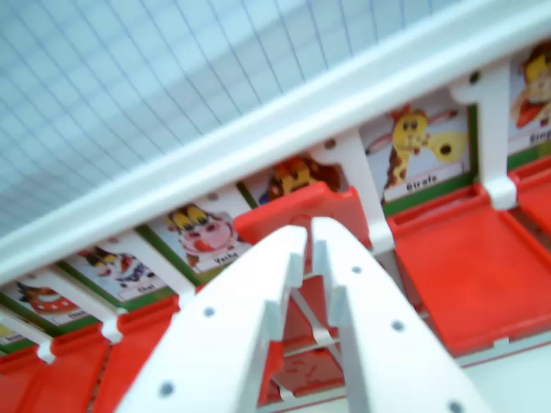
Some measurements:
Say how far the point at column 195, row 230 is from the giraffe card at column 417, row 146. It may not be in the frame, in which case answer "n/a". 6.4 cm
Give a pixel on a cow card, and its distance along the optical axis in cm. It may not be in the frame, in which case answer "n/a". column 202, row 235, 8.8 cm
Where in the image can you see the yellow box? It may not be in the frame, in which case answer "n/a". n/a
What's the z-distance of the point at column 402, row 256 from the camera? 7.6 cm
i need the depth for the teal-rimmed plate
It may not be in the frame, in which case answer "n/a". n/a
